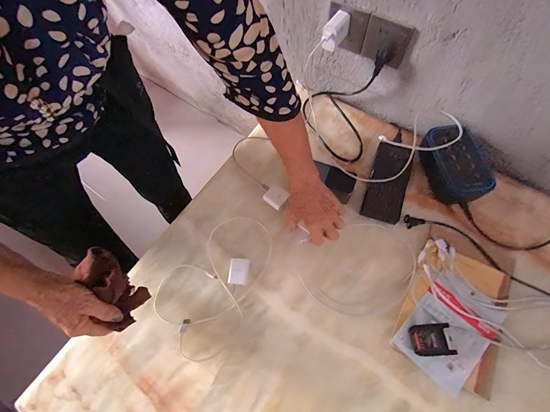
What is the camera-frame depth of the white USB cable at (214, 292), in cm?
52.0
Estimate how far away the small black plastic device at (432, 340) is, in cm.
44.8
